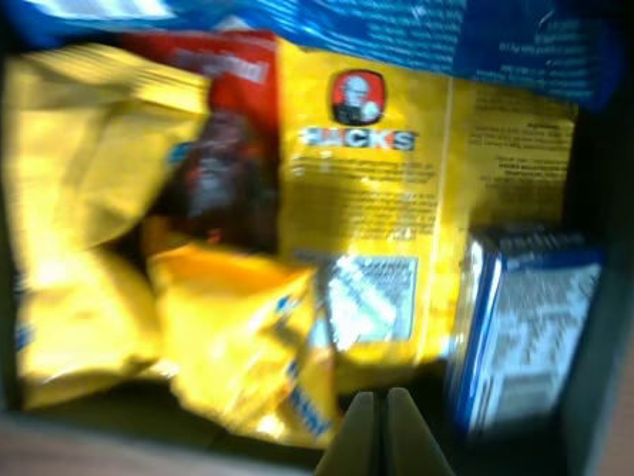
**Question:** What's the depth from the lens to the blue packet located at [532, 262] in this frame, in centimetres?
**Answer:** Estimated at 13.6 centimetres.

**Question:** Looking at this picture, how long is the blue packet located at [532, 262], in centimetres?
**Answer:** Looks like 7.3 centimetres.

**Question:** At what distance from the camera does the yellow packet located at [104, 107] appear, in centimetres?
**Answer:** 13.4 centimetres.

